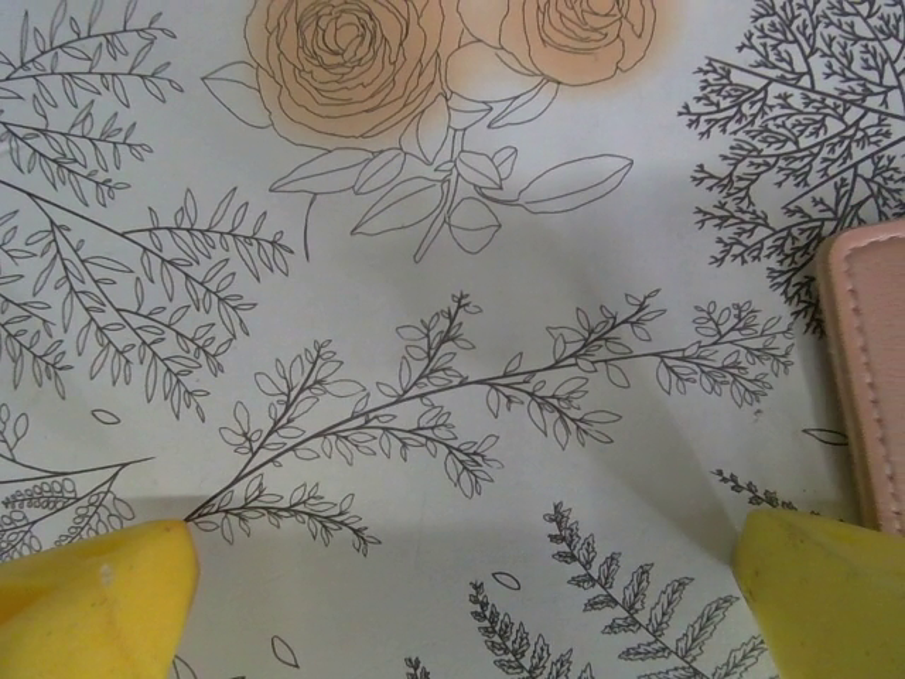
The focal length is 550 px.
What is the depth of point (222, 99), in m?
0.10
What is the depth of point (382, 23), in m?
0.10
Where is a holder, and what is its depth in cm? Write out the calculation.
Position in the image: (868, 367)
Edge pixels: (861, 228), (861, 505)
Size in the image = 505 − 228 = 277 px
Real size ≈ 4.5 cm
Depth = focal length × real size ÷ size in the image = 550 × 4.5 ÷ 277 = 8.9 cm
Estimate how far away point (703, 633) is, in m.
0.09
